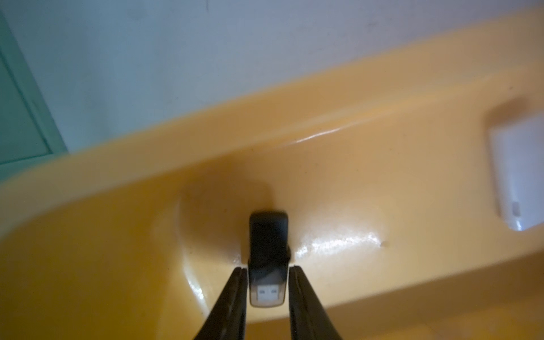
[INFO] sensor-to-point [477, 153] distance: 88 millimeters
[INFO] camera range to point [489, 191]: 92 millimeters
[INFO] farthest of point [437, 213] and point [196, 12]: point [437, 213]
